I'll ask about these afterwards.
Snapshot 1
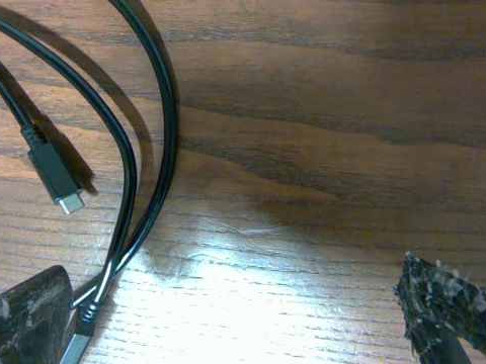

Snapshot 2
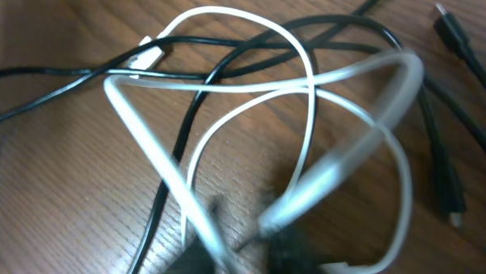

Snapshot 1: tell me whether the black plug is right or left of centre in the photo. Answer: left
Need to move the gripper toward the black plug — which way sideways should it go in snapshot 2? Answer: right
